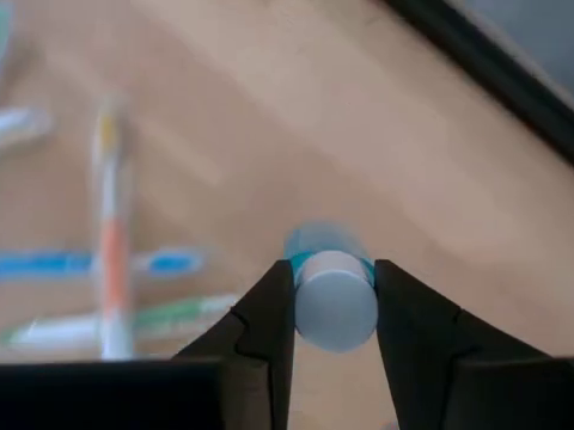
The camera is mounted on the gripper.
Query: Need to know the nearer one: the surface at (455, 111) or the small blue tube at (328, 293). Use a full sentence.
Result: Of the surface at (455, 111) and the small blue tube at (328, 293), the lower depth value goes to the small blue tube at (328, 293).
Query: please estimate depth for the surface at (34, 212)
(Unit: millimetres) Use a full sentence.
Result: From where the picture was taken, the surface at (34, 212) is about 236mm away.
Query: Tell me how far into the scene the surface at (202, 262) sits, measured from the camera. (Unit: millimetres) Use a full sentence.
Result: The surface at (202, 262) appears at a camera distance of 243mm.
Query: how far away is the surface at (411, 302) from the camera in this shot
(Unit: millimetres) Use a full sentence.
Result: The estimated depth of the surface at (411, 302) from the camera is 78mm.
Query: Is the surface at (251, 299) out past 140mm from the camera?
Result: No
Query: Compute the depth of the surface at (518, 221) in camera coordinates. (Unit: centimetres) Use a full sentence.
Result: The camera is separated from the surface at (518, 221) by 25.8cm.
